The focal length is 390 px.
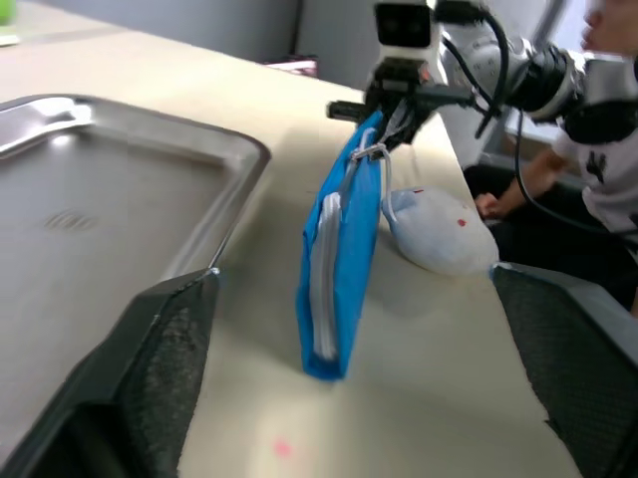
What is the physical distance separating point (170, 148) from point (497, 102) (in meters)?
0.288

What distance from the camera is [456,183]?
0.438m

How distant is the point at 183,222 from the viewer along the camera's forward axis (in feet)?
0.879

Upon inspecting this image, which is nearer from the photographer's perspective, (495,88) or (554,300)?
(554,300)

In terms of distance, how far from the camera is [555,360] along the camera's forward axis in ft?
0.245

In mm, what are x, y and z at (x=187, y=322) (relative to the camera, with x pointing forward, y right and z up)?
(77, -26, -16)

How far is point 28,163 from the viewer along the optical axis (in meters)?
0.299

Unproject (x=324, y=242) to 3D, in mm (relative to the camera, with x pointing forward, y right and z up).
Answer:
(164, 2, -2)

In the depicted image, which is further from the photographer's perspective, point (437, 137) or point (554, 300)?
point (437, 137)

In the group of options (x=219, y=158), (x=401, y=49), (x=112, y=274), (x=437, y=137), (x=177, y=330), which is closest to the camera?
(x=177, y=330)

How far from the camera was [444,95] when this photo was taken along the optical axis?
291 mm

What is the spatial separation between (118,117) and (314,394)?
0.315m

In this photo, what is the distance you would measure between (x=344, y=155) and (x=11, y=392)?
0.181 meters

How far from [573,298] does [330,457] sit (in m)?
0.129

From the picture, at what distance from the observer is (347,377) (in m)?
0.194

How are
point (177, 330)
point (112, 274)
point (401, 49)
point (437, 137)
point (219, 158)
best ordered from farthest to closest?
point (437, 137) → point (219, 158) → point (401, 49) → point (112, 274) → point (177, 330)

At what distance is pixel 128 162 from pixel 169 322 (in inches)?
11.86

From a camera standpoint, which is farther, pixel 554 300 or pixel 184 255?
pixel 184 255

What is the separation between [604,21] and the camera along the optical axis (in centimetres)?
83.1

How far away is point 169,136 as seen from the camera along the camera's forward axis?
0.362 meters

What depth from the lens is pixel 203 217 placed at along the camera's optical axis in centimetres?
27.4

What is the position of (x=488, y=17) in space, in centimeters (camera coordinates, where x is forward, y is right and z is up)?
(26.6, 11.6, 15.1)

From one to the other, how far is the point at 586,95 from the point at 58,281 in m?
0.448
